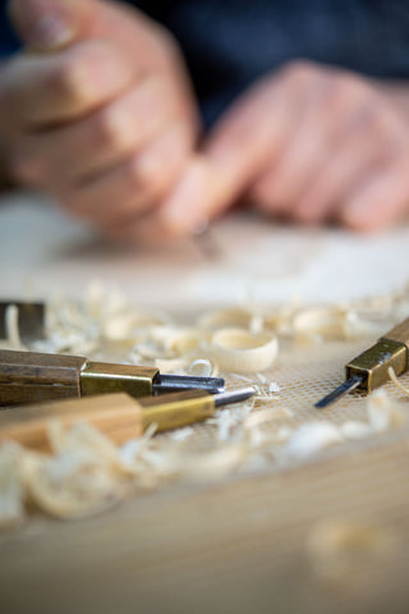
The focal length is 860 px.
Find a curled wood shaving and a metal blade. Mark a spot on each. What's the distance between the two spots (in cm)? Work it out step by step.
Curled wood shaving: at (348, 549), depth: about 21.5 cm
Metal blade: at (187, 384), depth: about 25.9 cm
Difference in the image plane: about 5.6 cm
Depth difference = 25.9 - 21.5 = 4.4 cm
Distance = sqrt(difference in the image plane^2 + depth difference^2) = sqrt(5.6^2 + 4.4^2) = 7.1 cm
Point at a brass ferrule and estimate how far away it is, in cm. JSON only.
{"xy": [116, 379], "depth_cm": 25.8}
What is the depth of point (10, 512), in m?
0.216
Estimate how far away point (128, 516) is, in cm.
21.6
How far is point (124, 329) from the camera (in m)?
0.323
